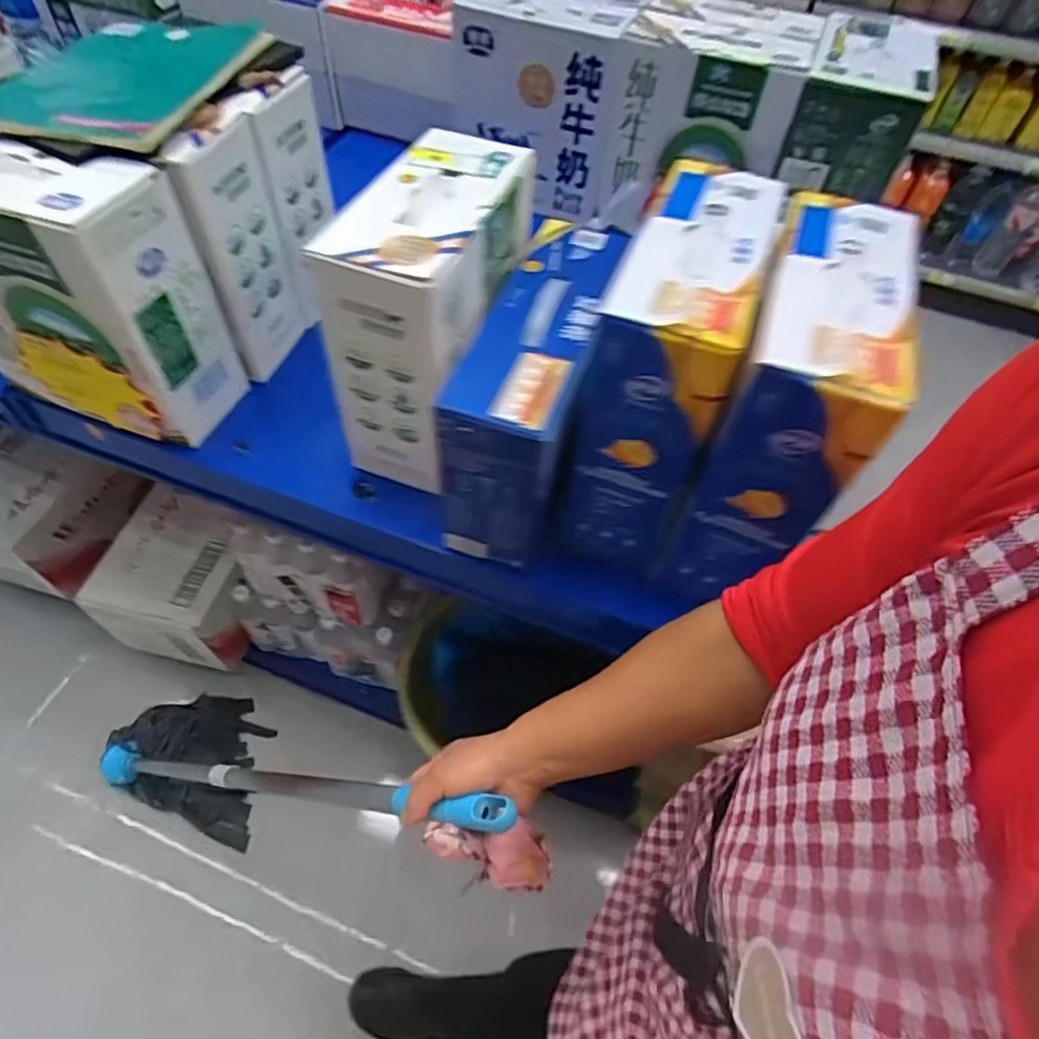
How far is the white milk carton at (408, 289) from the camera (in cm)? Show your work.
Edges: (479, 137), (358, 469)
Actual size: about 39.5 cm
Apparent size = sqrt((479 - 358)^2 + (469 - 137)^2) = 353 px
Focal length: about 620 px
Depth = focal length * actual size / apparent size = 620 * 39.5 / 353 = 69.4 cm
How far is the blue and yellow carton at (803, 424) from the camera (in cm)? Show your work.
Edges: (863, 203), (711, 599)
Actual size: about 41.0 cm
Apparent size = sqrt((863 - 711)^2 + (599 - 203)^2) = 424 px
Depth = focal length * actual size / apparent size = 620 * 41.0 / 424 = 60.0 cm
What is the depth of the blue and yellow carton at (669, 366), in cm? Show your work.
Edges: (711, 168), (606, 565)
Actual size: about 41.3 cm
Apparent size = sqrt((711 - 606)^2 + (565 - 168)^2) = 411 px
Depth = focal length * actual size / apparent size = 620 * 41.3 / 411 = 62.3 cm
